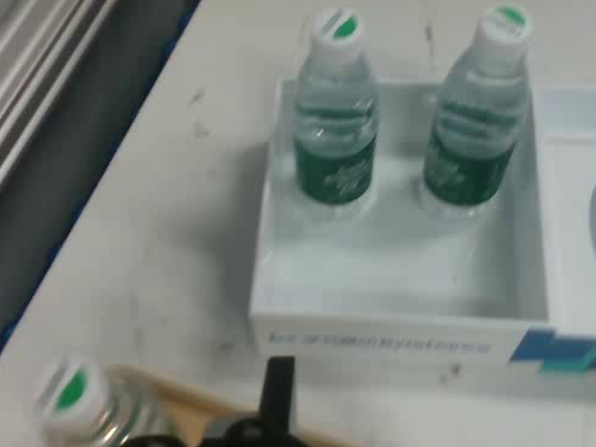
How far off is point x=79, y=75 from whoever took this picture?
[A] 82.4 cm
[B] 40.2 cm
[A] 82.4 cm
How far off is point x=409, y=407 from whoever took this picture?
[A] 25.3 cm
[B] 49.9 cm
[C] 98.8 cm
[B] 49.9 cm
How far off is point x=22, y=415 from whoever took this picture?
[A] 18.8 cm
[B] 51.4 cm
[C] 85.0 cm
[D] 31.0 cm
[B] 51.4 cm
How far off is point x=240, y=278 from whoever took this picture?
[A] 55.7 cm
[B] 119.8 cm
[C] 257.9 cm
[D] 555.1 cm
[A] 55.7 cm
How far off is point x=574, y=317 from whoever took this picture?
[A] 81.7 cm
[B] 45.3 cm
[B] 45.3 cm
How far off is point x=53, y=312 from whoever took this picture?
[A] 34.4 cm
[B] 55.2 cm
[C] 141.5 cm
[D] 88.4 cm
[B] 55.2 cm
